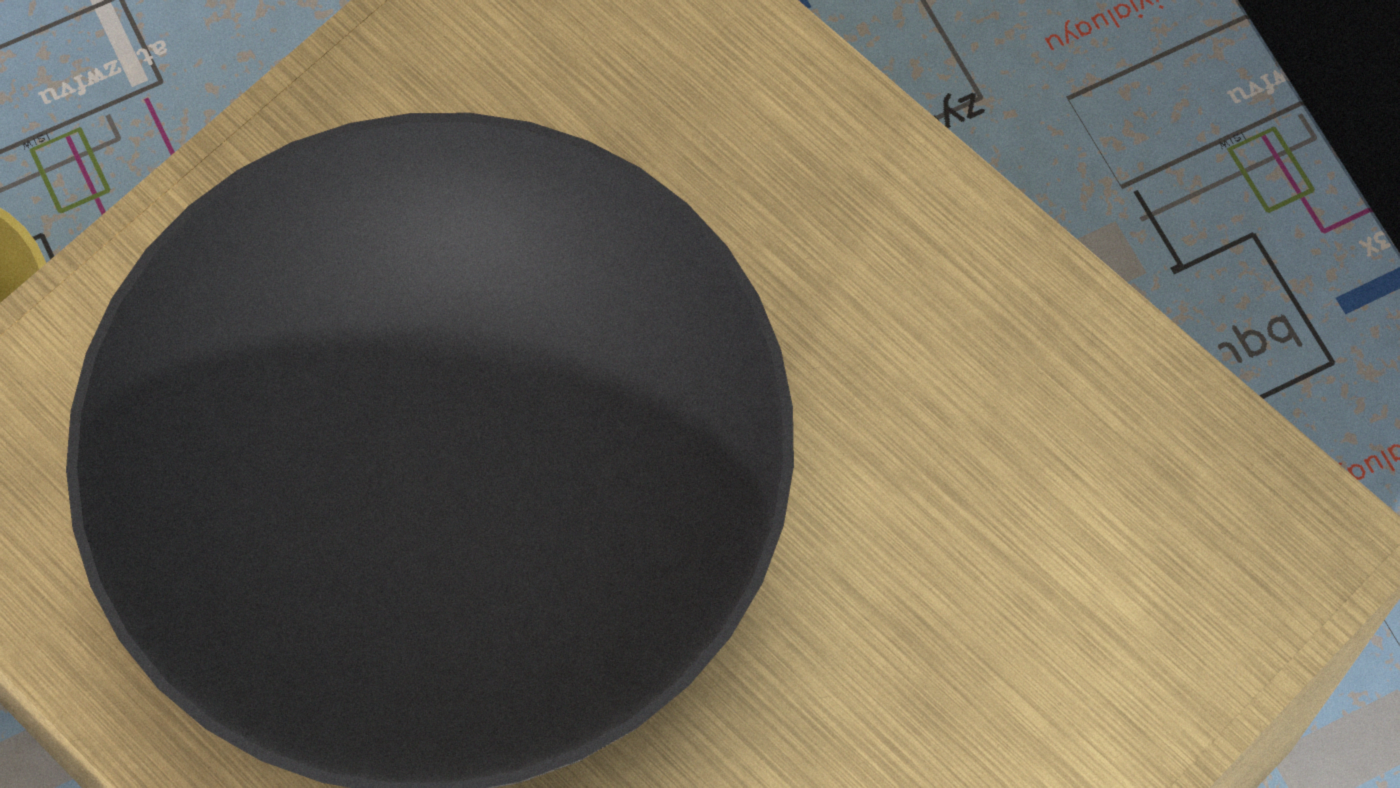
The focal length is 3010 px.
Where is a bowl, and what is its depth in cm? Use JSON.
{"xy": [430, 452], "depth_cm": 87.9}
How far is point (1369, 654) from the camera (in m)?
1.103
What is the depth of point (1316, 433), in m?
1.135
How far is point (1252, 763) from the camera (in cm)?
93.6
